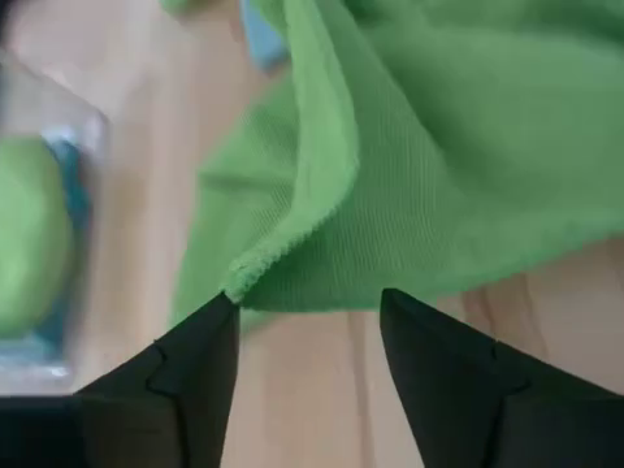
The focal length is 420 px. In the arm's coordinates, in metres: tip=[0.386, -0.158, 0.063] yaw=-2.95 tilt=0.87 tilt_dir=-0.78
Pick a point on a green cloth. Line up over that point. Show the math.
Green cloth: at (12, 255)
Where the gripper would land: (402, 335)
Gap right in the image: about -0.258 m
Gap up in the image: about 0.066 m
Image right, in the arm's axes = (cos(yaw), sin(yaw)) = (cos(-2.95), sin(-2.95)) = (-0.982, -0.190)
Image up, in the arm's axes = (-sin(yaw), cos(yaw)) = (0.190, -0.982)
Move = gap right * image right + gap up * image up = -0.258 * (-0.982, -0.190) + 0.066 * (0.190, -0.982) = (0.266, -0.016) m
Goal = tip + move = (0.386, -0.158) + (0.266, -0.016) = (0.652, -0.174) m
Distance to move = sqrt(0.266^2 + (-0.016)^2) = 0.266 m
Lined up to begin with (within 0.02 m)? 0.266 >= 0.02, so no
